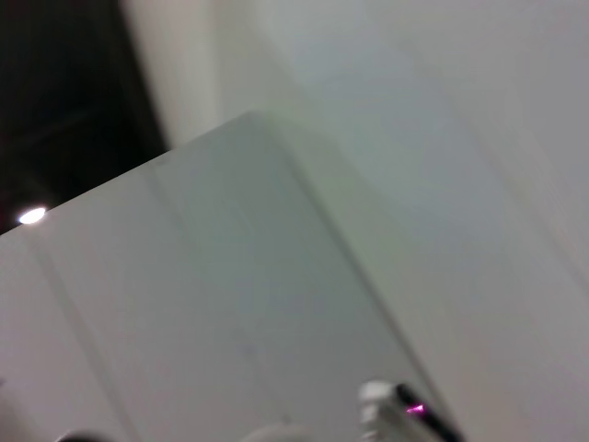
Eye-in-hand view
Operator: From the camera, how far is the surface at (235, 278)?
Robot: 4.1 ft
Operator: Give me the depth of the surface at (154, 401).
Robot: 3.7 ft
Operator: Which of the surface at (548, 16) and the surface at (469, 75) is at the greater distance from the camera?
Robot: the surface at (469, 75)
Operator: The surface at (47, 234) — depth?
Robot: 4.2 ft
Operator: depth of the surface at (144, 226)
Robot: 4.2 ft
Operator: Estimate how far from the lens the surface at (304, 325) is.
Robot: 4.0 ft
